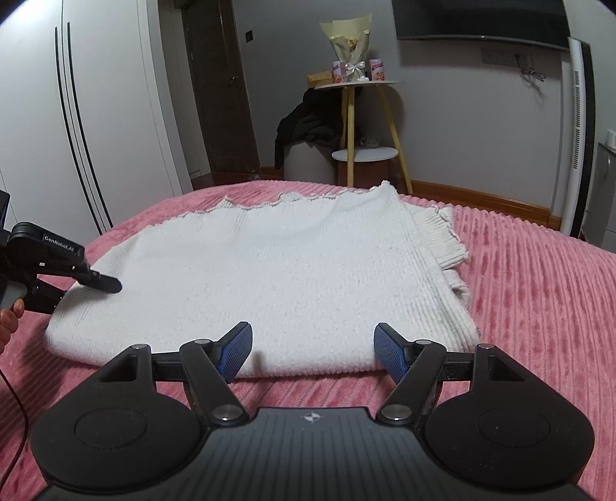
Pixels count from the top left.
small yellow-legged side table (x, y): 351,122
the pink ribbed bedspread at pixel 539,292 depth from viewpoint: 0.18 metres
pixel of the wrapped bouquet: 350,42
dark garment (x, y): 308,123
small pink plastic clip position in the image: not in frame
